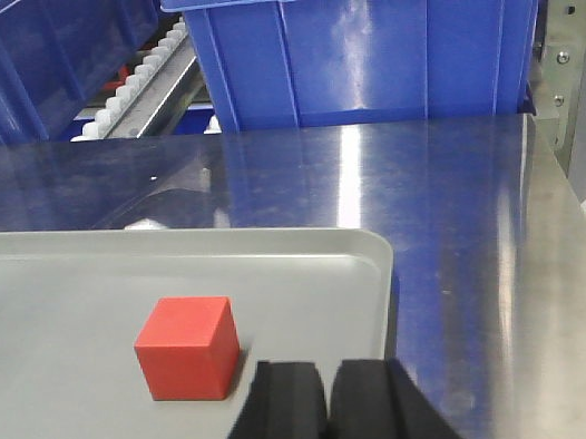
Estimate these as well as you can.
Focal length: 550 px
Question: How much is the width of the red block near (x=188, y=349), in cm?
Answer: Approx. 5.4 centimetres.

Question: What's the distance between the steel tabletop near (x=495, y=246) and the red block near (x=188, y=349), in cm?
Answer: Approx. 20.8 centimetres.

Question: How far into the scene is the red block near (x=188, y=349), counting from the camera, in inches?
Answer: Approx. 9.7 inches.

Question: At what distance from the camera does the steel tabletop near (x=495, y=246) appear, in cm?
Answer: Approx. 35.7 centimetres.

